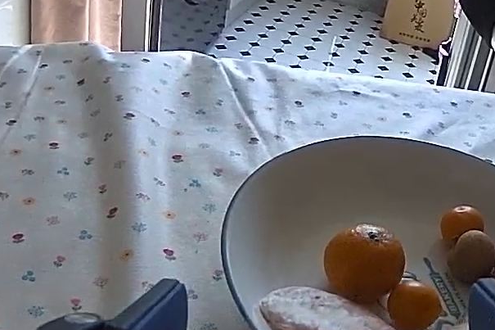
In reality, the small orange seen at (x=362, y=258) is 1.6 inches wide.
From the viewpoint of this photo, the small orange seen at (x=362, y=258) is 11.3 inches away.
